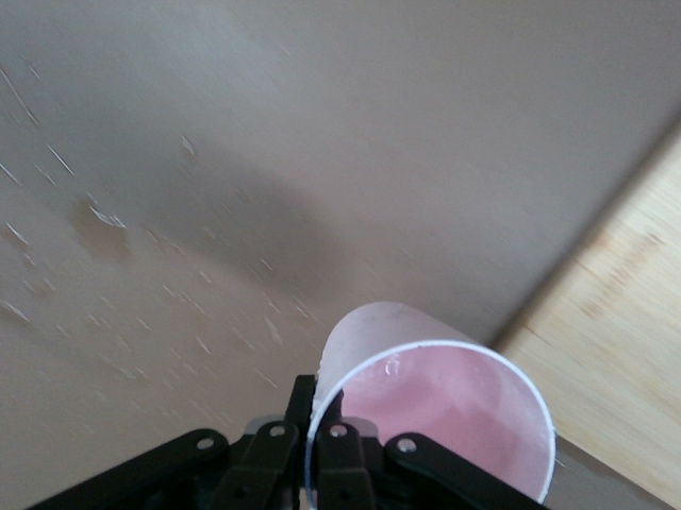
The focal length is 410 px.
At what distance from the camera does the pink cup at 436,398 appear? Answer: That's 18.7 cm.
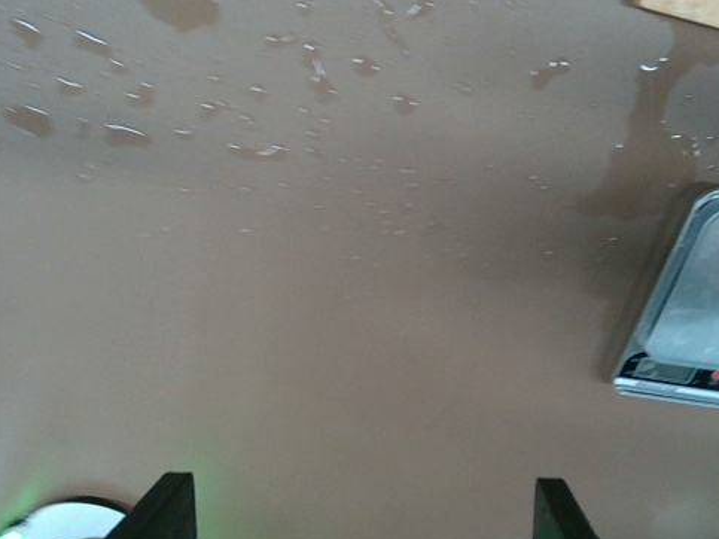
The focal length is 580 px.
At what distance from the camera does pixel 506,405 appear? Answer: That's 55.3 cm.
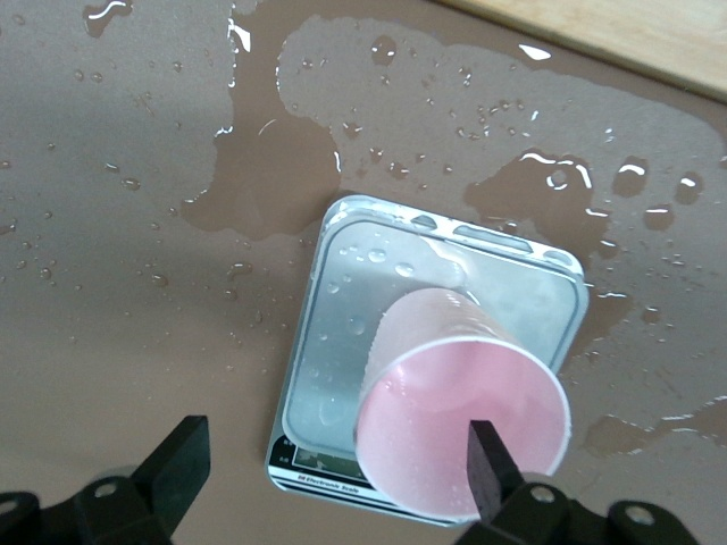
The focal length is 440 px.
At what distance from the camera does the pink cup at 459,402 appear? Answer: That's 21.7 cm.
